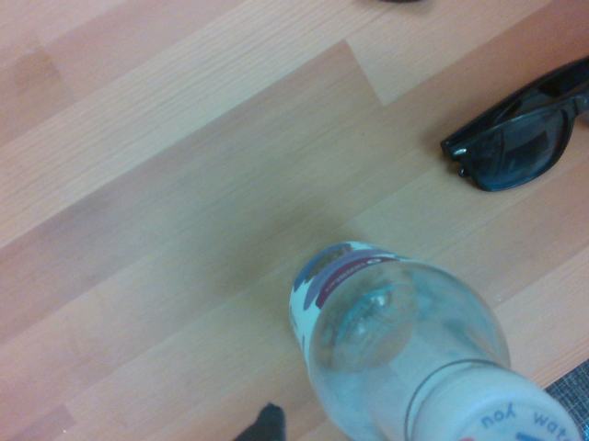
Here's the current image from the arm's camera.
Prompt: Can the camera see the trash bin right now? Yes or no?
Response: no

Prompt: how far the point at x=177, y=129 from the point at x=466, y=243
In millimetres, please. No need to be exact.
Response: around 183 mm

Prompt: How far apart are the point at x=125, y=389 and the bottle seen at x=395, y=357 in real space, point to point, in millimetres? No need to be exact.
Response: around 199 mm

